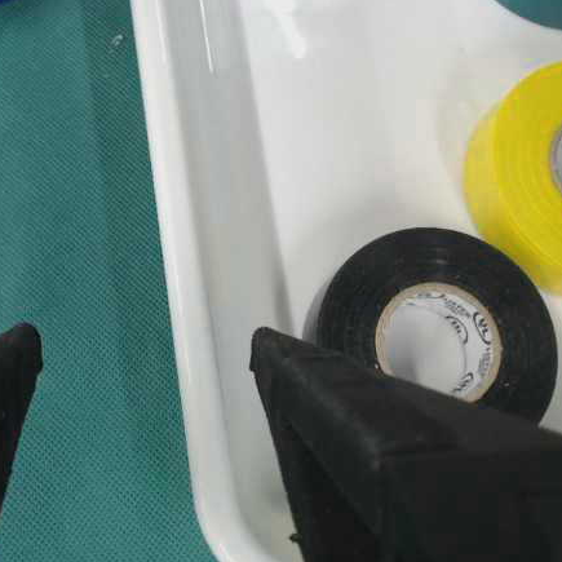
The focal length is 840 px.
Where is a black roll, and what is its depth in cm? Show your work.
Pixel: (428, 321)
Edge pixels: (336, 274), (556, 347)
Size in the image = sqrt((556 - 336)^2 + (347 - 274)^2) = 232 px
Physical size ≈ 6.6 cm
Depth = focal length * physical size / size in the image = 840 * 6.6 / 232 = 23.9 cm
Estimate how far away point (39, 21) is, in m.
0.277
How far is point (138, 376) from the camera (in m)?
0.251
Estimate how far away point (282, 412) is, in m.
0.134
